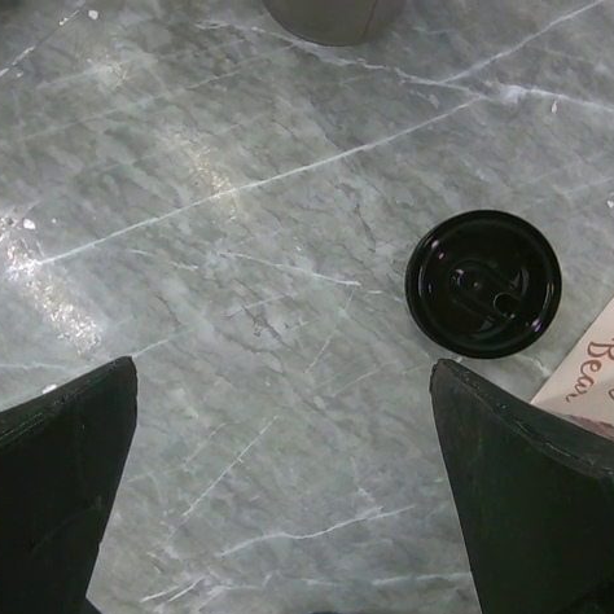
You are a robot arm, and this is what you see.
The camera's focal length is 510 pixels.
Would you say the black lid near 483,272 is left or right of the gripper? right
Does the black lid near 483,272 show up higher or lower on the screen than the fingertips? higher
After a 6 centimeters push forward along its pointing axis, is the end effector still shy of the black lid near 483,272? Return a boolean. true
